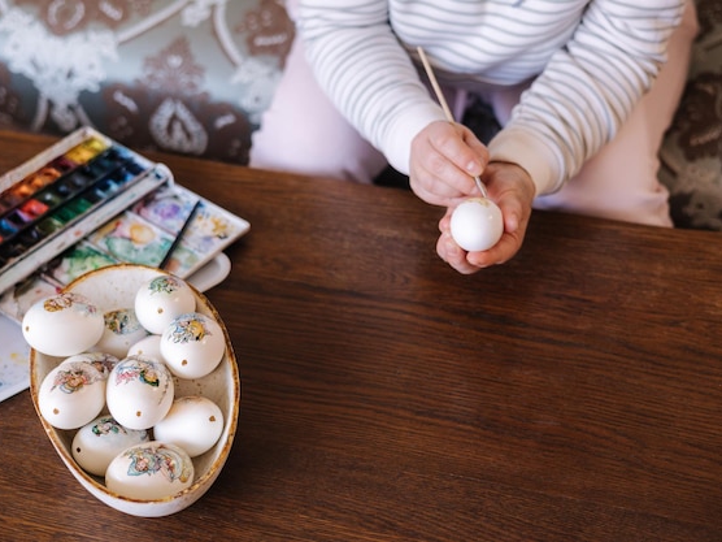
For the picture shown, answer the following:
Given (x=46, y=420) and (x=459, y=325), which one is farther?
(x=459, y=325)

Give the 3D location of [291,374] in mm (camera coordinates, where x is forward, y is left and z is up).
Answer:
(642, 53, -80)

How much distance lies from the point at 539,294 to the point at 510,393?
109 millimetres

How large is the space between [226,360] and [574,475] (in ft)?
0.84

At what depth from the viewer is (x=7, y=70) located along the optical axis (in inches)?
43.6

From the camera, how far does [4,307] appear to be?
26.2 inches

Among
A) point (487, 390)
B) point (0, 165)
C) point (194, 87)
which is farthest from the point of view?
point (194, 87)

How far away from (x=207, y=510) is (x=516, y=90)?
0.60 metres

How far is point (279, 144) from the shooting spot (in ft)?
2.97

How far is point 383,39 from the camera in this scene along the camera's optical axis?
2.79ft

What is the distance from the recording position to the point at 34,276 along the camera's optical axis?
0.69m

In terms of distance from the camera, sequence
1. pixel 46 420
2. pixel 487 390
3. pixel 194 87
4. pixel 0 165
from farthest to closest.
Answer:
1. pixel 194 87
2. pixel 0 165
3. pixel 487 390
4. pixel 46 420

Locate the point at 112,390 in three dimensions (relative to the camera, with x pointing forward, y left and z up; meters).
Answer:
(0.53, 0.16, -0.08)

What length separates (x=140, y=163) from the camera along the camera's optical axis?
0.77 m

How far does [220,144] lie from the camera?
3.55 ft

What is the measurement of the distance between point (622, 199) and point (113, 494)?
1.94 feet

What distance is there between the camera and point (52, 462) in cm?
58

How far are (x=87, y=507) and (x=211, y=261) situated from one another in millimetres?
238

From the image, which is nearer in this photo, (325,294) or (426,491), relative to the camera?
(426,491)

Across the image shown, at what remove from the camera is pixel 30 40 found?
42.9 inches

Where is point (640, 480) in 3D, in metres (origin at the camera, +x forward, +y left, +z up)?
(0.58, -0.20, -0.15)

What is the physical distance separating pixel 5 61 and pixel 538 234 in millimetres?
756

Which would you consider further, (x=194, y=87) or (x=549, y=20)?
(x=194, y=87)
